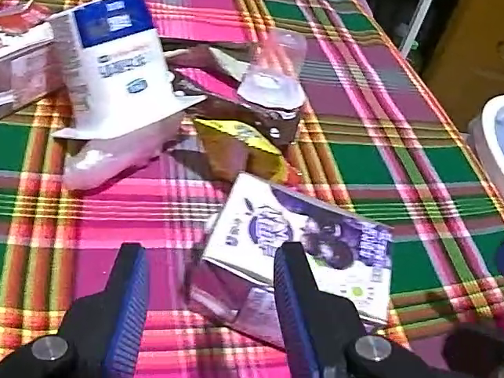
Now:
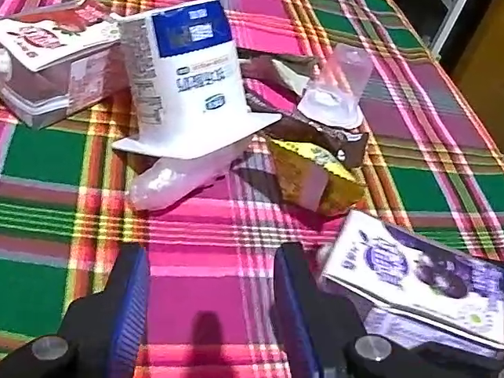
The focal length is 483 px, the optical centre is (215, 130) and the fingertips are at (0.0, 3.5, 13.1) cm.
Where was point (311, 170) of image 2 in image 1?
[233, 145]
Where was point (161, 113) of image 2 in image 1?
[88, 100]
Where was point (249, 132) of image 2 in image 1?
[171, 112]
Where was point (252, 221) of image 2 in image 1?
[182, 198]
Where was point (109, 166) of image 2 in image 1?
[49, 153]
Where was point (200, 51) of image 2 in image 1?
[119, 40]
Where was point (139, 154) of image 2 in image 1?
[73, 139]
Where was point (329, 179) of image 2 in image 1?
[250, 153]
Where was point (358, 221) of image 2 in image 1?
[245, 188]
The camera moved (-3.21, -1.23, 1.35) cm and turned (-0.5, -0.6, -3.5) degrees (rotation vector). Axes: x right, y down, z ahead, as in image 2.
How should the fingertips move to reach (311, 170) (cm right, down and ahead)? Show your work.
Same point in image 1: (233, 145)
Lens distortion: small
Without the rotation = (233, 145) rotated by (0.5, 0.6, 3.5) degrees = (237, 142)
Disparity in x = 237 - 311 = -74 px
Pixels from centre = 237 - 215 = 22 px
Depth = (focal length · move right - pixels from centre · move ahead) / disparity = (483 · (-3.21) - 22 · 1.35) / (-74) = (-1550.43 - 29.7) / (-74) = -1580.13 / (-74) = 21.4 cm
Right of the camera = (x - centre x) · depth / focal length = (311 - 215) · 21.4 / 483 = 4.3 cm
Down from the camera = (y - centre y) · depth / focal length = (170 - 130) · 21.4 / 483 = 1.8 cm
Offset = (right, down, depth) - fingertips = (4.3, 1.8, 21.4) - (0.0, 3.5, 13.1) = (4.3, -1.7, 8.3) cm
If I closed now, would that point be between the fingertips? no
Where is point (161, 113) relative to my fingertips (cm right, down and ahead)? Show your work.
Same point in image 1: (88, 100)
Lens distortion: small
Without the rotation = (88, 100) rotated by (0.5, 0.6, 3.5) degrees = (95, 88)
Disparity in x = 95 - 161 = -66 px
Pixels from centre = 95 - 215 = -120 px
Depth = (focal length · move right - pixels from centre · move ahead) / disparity = (483 · (-3.21) - (-120) · 1.35) / (-66) = (-1550.43 - (-162)) / (-66) = -1388.43 / (-66) = 21.0 cm
Right of the camera = (x - centre x) · depth / focal length = (161 - 215) · 21.0 / 483 = -2.3 cm
Down from the camera = (y - centre y) · depth / focal length = (113 - 130) · 21.0 / 483 = -0.7 cm
Offset = (right, down, depth) - fingertips = (-2.3, -0.7, 21.0) - (0.0, 3.5, 13.1) = (-2.3, -4.2, 7.9) cm
If I closed now, would that point be between the fingertips? no
